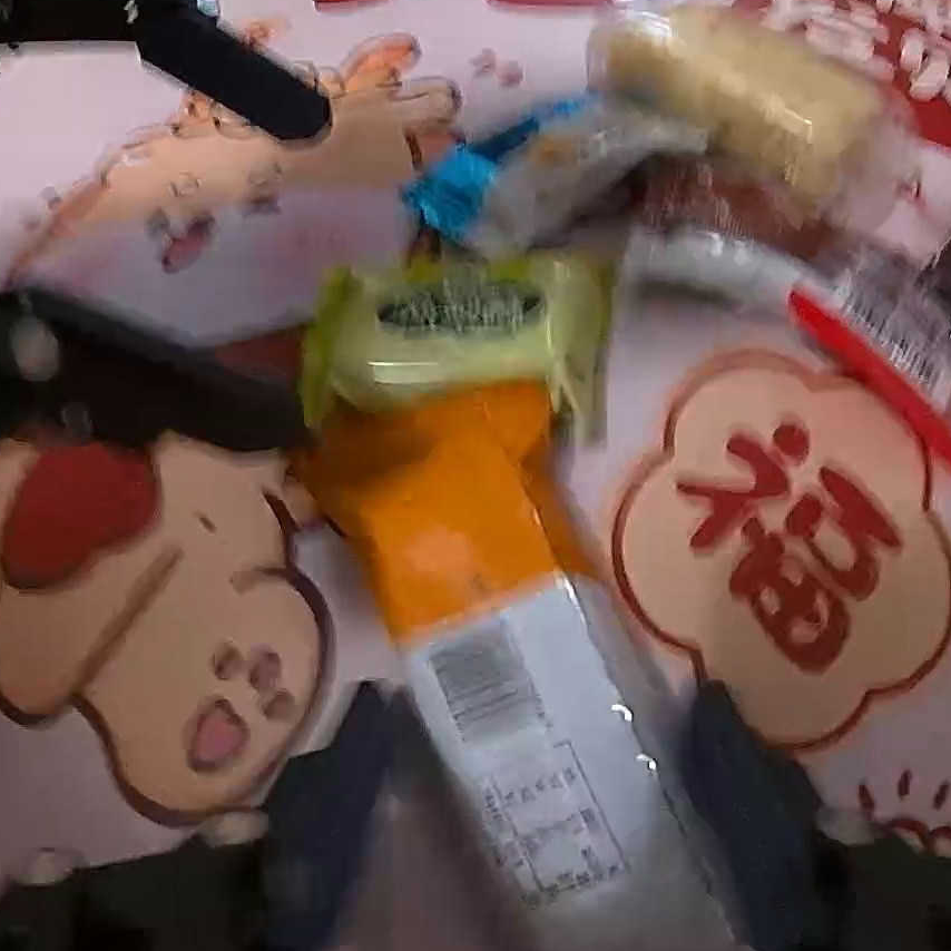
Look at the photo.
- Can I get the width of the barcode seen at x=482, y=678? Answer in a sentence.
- To grasp the barcode seen at x=482, y=678, the gripper must open about 1.5 cm.
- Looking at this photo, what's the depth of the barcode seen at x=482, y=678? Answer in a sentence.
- The range from the camera to the barcode seen at x=482, y=678 is 11.0 cm.
